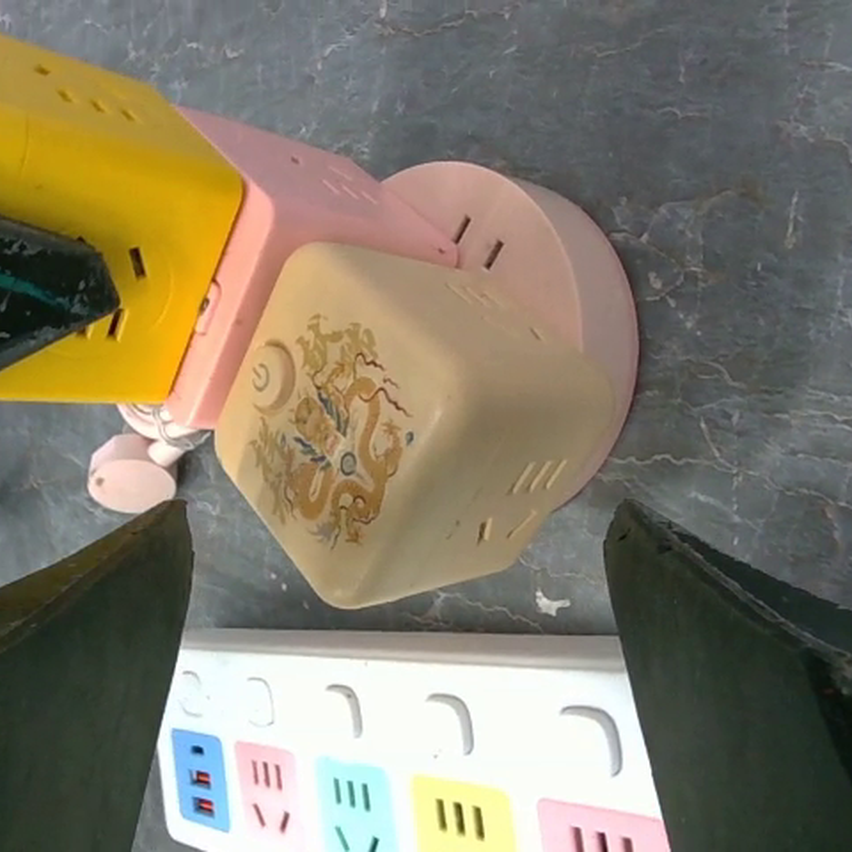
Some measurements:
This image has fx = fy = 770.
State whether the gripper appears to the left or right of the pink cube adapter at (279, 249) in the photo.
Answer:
right
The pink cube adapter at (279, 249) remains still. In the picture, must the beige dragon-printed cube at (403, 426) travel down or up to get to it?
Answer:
up
